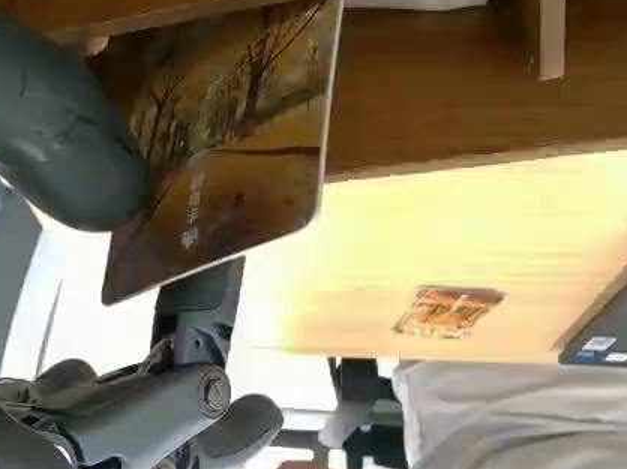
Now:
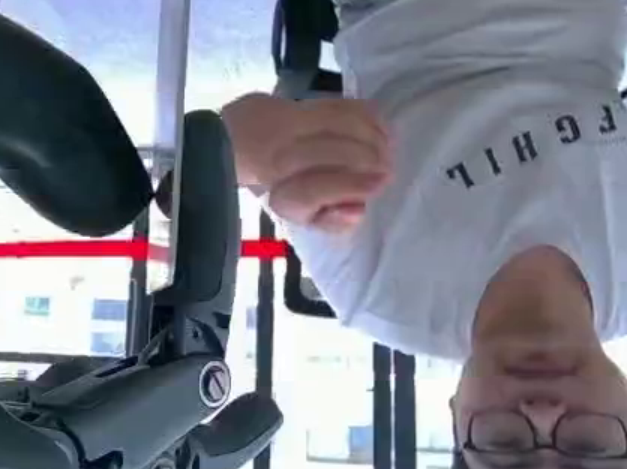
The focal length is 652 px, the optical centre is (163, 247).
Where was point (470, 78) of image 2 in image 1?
[544, 441]
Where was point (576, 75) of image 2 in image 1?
out of view
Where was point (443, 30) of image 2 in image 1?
[509, 386]
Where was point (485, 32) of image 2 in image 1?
[554, 393]
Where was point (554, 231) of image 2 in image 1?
out of view
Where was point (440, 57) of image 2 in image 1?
[509, 414]
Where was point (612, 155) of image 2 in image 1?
out of view
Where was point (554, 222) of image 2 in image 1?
out of view
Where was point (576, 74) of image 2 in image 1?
out of view
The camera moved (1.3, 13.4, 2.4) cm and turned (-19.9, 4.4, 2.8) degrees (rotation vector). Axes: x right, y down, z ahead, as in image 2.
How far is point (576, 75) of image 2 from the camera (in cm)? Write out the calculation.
Same point in image 1: out of view, so can't triangulate
Depth by eye ≈ 75.1 cm
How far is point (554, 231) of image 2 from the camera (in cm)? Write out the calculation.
Same point in image 1: out of view, so can't triangulate
Depth by eye ≈ 69.1 cm
